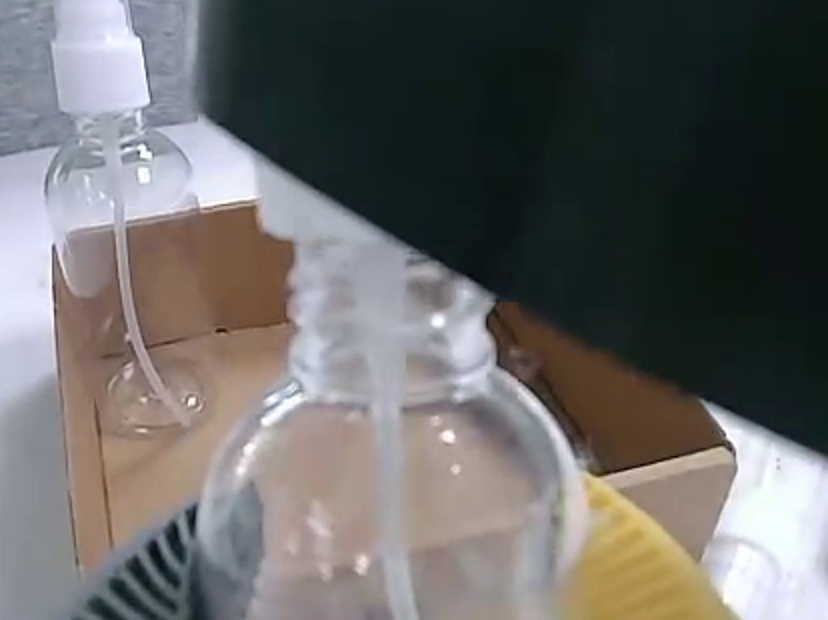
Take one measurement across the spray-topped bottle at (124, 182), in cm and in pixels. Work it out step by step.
Physical span ≈ 4.3 cm
Endpoints: (47, 192), (190, 175)
Span in pixels = √((190 - 47)² + (192 - 175)²) = 144 px
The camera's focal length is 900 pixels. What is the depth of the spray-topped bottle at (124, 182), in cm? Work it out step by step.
Distance = focal length · physical span / span in pixels = 900 · 4.3 / 144 = 26.9 cm
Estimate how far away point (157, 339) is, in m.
0.297
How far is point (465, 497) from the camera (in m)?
0.090
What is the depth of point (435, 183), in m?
0.067
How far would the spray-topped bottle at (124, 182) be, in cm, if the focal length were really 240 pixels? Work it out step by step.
Distance = focal length · physical span / span in pixels = 240 · 4.3 / 144 = 7.2 cm
